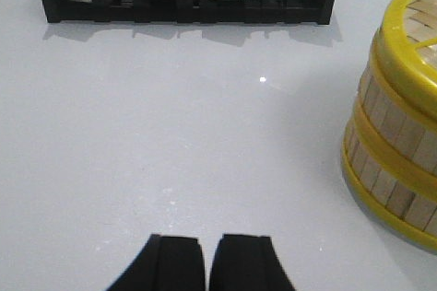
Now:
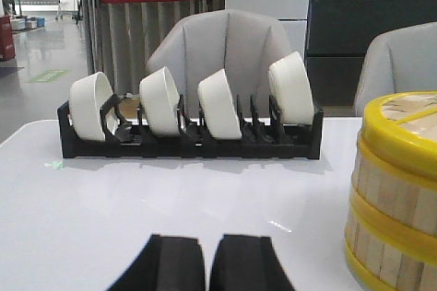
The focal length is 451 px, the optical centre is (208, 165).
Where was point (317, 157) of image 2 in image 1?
[327, 22]
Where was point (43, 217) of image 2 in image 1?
[38, 109]
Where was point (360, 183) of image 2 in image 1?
[367, 101]
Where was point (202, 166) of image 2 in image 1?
[200, 34]
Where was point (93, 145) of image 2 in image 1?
[78, 7]
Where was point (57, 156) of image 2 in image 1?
[41, 19]
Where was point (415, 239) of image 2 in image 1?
[412, 172]
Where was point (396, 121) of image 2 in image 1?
[417, 42]
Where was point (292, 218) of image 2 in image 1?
[293, 109]
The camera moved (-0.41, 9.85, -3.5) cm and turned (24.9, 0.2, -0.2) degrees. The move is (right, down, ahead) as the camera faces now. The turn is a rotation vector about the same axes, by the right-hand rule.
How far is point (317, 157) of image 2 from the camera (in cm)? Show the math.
In image 1: (327, 22)
Lens distortion: small
Without the rotation = (327, 22) rotated by (-24.9, -0.2, 0.2) degrees = (321, 223)
Shift in y = 223 - 157 = 66 px
Pixels from centre = 223 - 165 = 58 px
Depth = (focal length * move down - pixels from centre * move ahead) / shift = (451 * 9.85 - 58 * (-3.5)) / 66 = (4442.35 - (-203)) / 66 = 4645.35 / 66 = 70.4 cm
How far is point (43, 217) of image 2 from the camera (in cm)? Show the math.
In image 1: (38, 109)
Lens distortion: small
Without the rotation = (38, 109) rotated by (-24.9, -0.2, 0.2) degrees = (29, 309)
Shift in y = 309 - 217 = 92 px
Pixels from centre = 309 - 165 = 144 px
Depth = (focal length * move down - pixels from centre * move ahead) / shift = (451 * 9.85 - 144 * (-3.5)) / 92 = (4442.35 - (-504)) / 92 = 4946.35 / 92 = 53.8 cm
